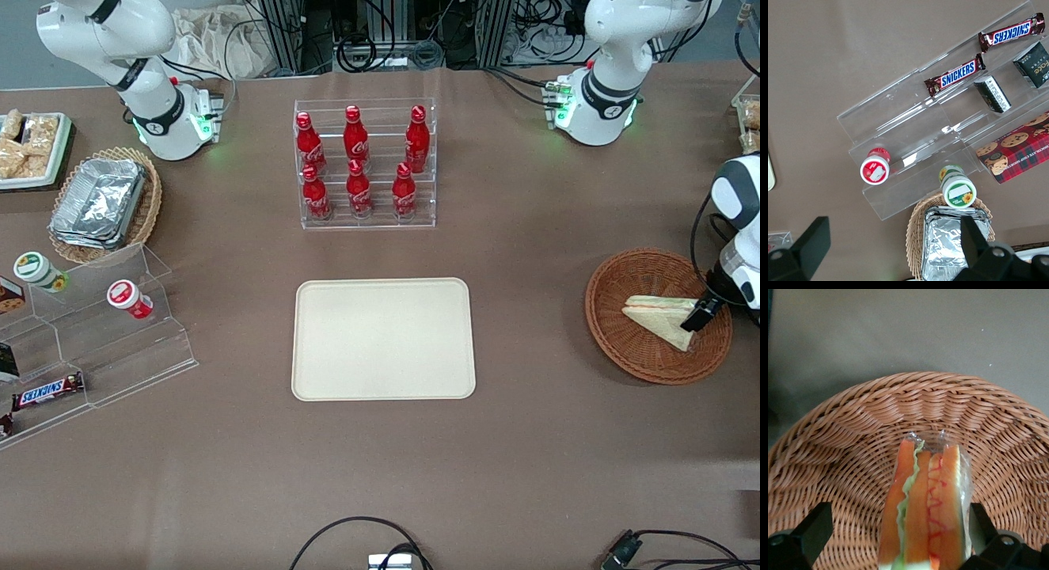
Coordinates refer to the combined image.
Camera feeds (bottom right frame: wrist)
So how far away from us is the surface at column 1024, row 456 in this picture (millimeters)?
210
Pick the nearer of the surface at column 962, row 518 and the surface at column 896, row 361.
surface at column 962, row 518
How far from the camera would you say the round reddish-brown woven wicker basket located at column 923, row 435 is (millimeters)?
220
What's the 3D distance the round reddish-brown woven wicker basket located at column 923, row 435 to the surface at column 1024, row 456 (millimeters)?
95
What is the Euclidean distance between the surface at column 962, row 518 and the surface at column 902, row 469 (millimeters)?
57
What's the distance from my viewpoint to the surface at column 938, row 556 (millimeters)?
110
In this image, is the surface at column 902, row 469 over 68mm away from the camera? Yes or no?
yes
If I'm looking through this camera, how far away is the surface at column 981, row 534 (millimeters)?
115
